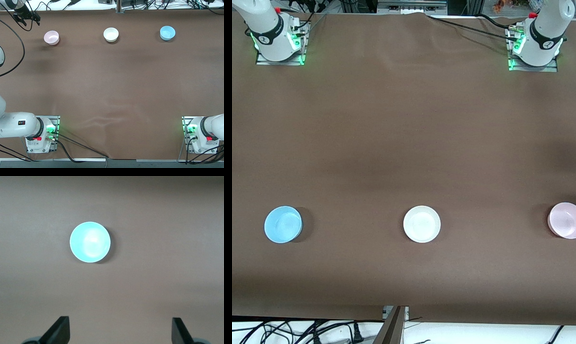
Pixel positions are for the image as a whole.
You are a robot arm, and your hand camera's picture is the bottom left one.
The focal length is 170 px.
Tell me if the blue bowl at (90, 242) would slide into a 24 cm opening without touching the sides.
Yes.
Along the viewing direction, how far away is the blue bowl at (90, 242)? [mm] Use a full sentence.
The distance between the lens and the blue bowl at (90, 242) is 549 mm.
